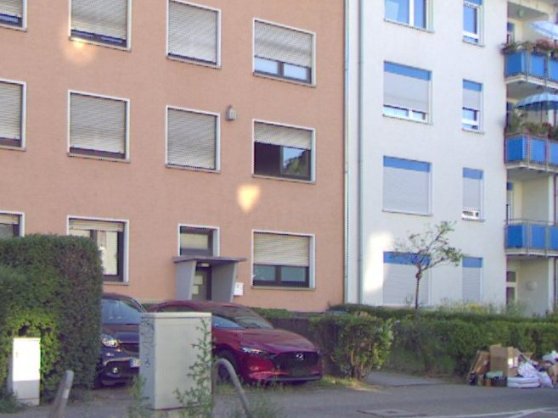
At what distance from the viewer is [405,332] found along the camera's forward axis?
20.8 metres

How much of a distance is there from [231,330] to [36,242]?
14.4 feet

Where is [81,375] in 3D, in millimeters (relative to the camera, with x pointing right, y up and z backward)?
(-2902, -2360, -11981)

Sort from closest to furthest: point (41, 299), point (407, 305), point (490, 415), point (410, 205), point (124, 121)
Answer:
point (41, 299)
point (490, 415)
point (124, 121)
point (407, 305)
point (410, 205)

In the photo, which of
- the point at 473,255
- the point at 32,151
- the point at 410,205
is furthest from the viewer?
the point at 473,255

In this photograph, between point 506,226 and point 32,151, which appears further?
point 506,226

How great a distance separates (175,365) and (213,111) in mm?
14993

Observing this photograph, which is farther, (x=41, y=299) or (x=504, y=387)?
(x=504, y=387)

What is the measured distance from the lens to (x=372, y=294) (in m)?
26.7

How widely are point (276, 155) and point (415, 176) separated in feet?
19.6

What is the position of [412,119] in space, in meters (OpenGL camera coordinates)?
(4.07, 2.68, -28.55)

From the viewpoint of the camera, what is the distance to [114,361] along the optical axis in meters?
13.1

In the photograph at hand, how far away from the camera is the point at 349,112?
2659 cm

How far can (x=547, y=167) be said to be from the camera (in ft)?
110

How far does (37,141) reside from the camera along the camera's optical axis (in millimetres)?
19458

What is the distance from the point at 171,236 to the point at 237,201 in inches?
95.8

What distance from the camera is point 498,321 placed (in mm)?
18291

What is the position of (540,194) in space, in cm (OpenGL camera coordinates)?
(923, 40, -3327)

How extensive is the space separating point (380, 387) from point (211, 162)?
10127 mm

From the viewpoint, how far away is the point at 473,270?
30252 mm

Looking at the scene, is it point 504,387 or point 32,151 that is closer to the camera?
point 504,387

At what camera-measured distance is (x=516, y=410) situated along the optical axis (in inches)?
501

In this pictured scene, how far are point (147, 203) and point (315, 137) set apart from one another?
6.30 m
